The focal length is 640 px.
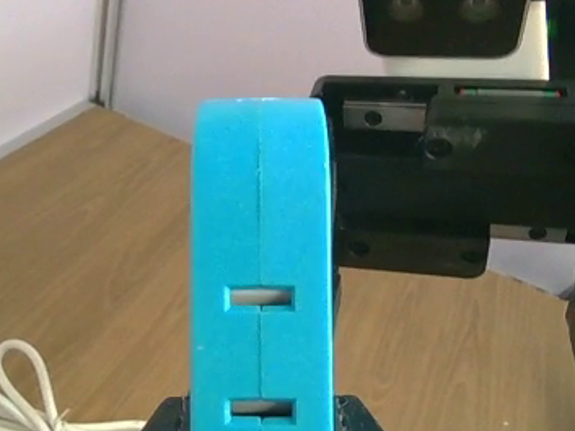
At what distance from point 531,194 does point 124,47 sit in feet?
2.652

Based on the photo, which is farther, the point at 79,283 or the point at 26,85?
the point at 26,85

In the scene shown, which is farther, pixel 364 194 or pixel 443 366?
pixel 443 366

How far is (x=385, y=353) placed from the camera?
0.648 metres

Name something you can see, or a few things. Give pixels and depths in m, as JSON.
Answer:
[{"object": "adapter", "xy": [263, 350], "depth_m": 0.072}]

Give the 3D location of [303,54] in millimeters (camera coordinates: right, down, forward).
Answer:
(20, -208, 825)

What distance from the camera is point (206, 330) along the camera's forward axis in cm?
7.3

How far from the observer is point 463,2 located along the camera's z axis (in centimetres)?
16.3

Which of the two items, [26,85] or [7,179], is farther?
[26,85]

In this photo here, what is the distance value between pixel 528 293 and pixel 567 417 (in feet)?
0.614

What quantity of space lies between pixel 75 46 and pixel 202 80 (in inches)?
7.06

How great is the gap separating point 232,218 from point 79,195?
70.0cm

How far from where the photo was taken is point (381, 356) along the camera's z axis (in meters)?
0.645

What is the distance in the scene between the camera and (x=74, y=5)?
821 millimetres

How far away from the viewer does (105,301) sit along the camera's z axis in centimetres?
61.0

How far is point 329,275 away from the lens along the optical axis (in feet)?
0.242

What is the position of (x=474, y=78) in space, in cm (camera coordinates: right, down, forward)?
(6.0, -4.4, 20.7)

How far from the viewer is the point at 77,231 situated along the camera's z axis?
68.1cm
